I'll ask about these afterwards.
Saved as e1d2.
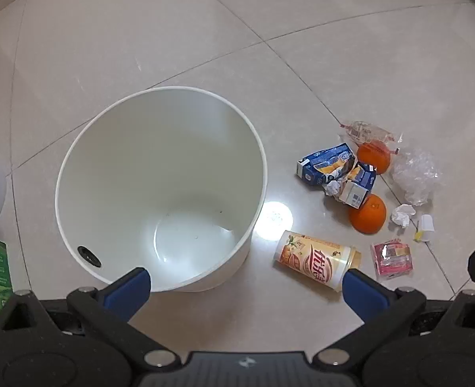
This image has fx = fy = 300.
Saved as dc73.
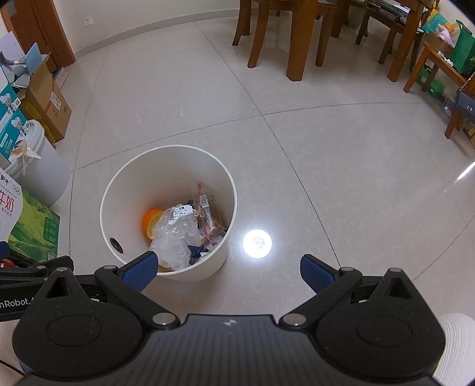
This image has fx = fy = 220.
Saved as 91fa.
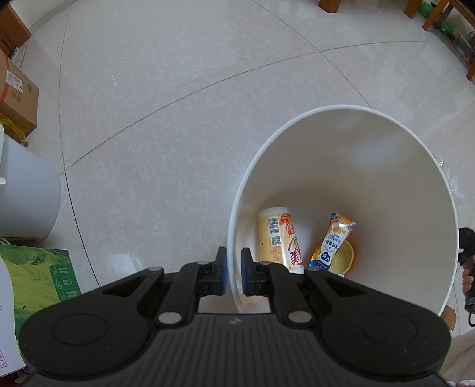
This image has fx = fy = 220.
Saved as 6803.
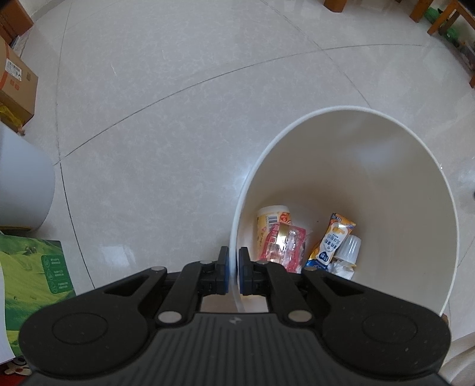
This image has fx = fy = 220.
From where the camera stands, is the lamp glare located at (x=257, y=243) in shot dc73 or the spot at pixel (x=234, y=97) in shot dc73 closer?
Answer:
the lamp glare located at (x=257, y=243) in shot dc73
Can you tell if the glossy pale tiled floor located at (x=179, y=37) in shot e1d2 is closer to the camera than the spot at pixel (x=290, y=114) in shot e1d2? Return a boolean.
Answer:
false
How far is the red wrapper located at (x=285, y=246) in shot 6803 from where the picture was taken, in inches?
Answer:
11.8 in
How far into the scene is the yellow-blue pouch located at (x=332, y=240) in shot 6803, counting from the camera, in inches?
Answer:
11.0 in
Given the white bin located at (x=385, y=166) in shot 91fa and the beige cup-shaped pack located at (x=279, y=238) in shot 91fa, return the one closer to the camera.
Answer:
the white bin
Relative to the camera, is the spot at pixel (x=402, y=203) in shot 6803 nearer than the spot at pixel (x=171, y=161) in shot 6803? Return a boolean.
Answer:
true
